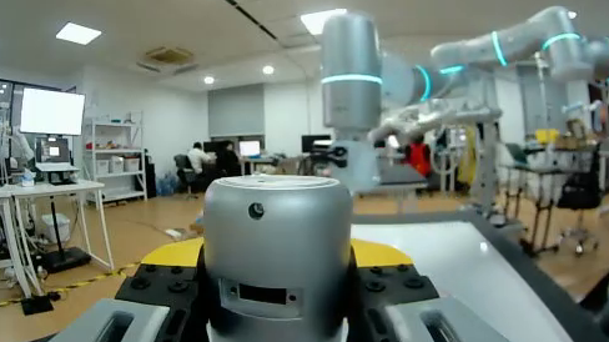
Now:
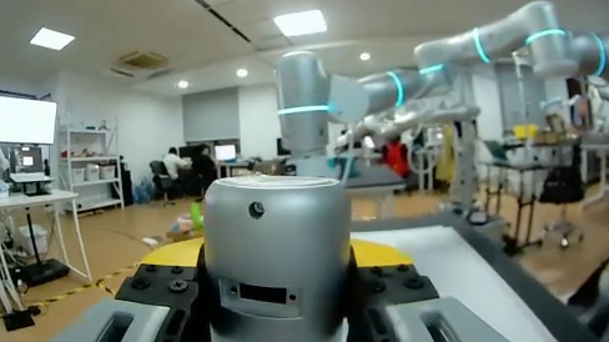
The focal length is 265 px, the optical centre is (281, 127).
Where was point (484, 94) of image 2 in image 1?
[507, 96]
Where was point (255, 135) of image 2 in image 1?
[280, 132]
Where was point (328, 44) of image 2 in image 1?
hidden
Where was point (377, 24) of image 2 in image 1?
[402, 23]
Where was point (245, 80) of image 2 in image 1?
[271, 77]
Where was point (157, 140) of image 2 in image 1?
[183, 134]
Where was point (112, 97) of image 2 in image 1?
[138, 92]
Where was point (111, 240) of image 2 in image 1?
[134, 231]
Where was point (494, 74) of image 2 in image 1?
[517, 76]
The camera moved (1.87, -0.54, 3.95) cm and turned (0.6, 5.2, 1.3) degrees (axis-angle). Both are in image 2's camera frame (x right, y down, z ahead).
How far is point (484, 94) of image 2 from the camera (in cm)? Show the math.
Match in image 1: (507, 96)
Lens distortion: too large to triangulate
Depth by eye ≈ 403.2 cm
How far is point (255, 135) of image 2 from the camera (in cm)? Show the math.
Match in image 1: (280, 132)
Lens distortion: small
With the camera's turn undone = (280, 132) rotated by (-0.6, -5.2, -1.3) degrees = (256, 135)
Shift in x = 256 - 255 = 1 px, too small to triangulate
Depth by eye ≈ 537.6 cm
